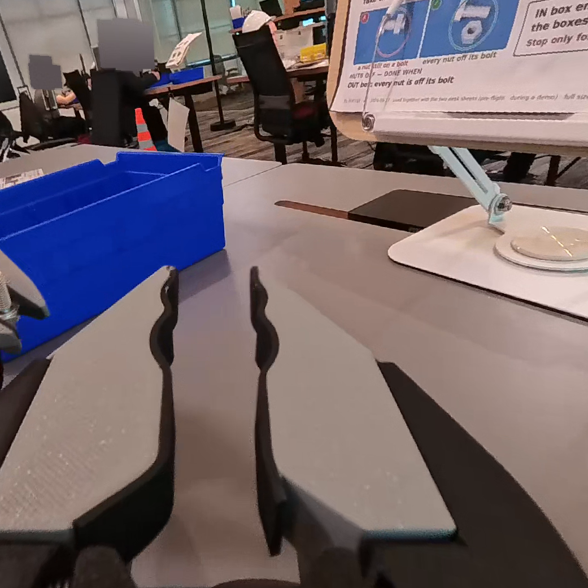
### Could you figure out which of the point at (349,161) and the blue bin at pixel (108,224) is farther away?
Farther: the point at (349,161)

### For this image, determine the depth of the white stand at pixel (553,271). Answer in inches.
About 15.4 in from the camera.

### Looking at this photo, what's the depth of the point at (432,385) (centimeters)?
29.0 cm, roughly.

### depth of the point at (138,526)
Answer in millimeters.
Depth: 66 mm.

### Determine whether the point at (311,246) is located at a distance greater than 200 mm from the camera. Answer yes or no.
Yes

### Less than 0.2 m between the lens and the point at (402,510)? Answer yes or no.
Yes

